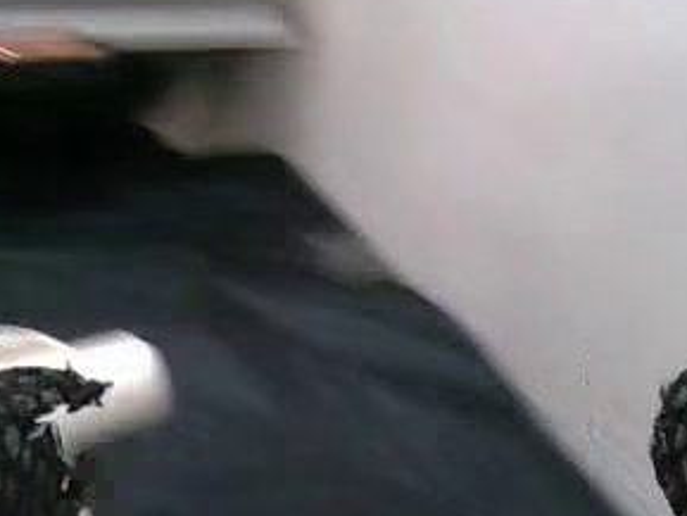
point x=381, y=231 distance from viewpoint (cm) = 51
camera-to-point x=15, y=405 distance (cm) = 9
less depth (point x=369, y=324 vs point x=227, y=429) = point x=227, y=429
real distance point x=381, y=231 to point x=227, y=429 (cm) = 17
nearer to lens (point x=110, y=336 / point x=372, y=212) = point x=110, y=336
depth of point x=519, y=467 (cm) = 38
